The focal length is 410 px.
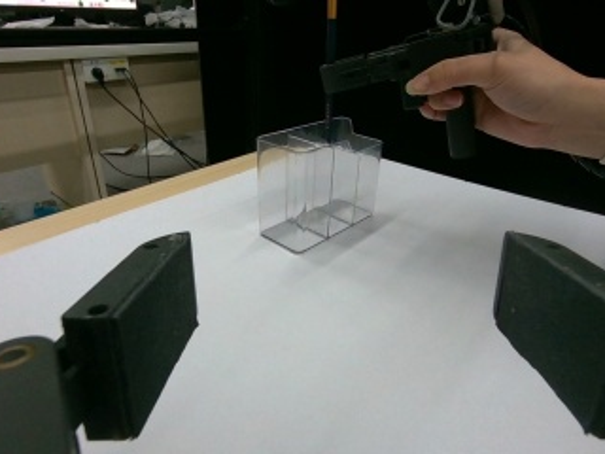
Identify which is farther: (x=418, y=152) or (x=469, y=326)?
(x=418, y=152)

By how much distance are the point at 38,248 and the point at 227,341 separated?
0.732 feet

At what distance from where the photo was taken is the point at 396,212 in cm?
47.7

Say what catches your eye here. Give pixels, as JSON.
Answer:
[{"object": "clear plastic divided holder", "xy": [318, 193]}]

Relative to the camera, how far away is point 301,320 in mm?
311

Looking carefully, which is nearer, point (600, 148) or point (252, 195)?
point (600, 148)

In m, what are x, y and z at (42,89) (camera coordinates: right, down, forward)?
(-0.857, -0.452, 1.368)

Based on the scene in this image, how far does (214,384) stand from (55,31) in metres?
1.390

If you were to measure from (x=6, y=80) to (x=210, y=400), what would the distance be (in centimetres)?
146.3

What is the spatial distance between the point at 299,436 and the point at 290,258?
0.597 feet

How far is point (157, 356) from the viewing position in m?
0.081

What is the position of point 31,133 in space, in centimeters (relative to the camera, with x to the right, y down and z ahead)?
(-91.2, -31.5, 139.5)

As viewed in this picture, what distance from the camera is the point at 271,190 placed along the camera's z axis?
0.383 meters

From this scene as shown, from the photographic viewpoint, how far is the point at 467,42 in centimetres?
30.5

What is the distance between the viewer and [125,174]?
196.5cm

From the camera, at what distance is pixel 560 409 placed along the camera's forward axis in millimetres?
245

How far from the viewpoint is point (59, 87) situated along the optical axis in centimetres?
140.2

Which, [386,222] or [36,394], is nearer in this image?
[36,394]
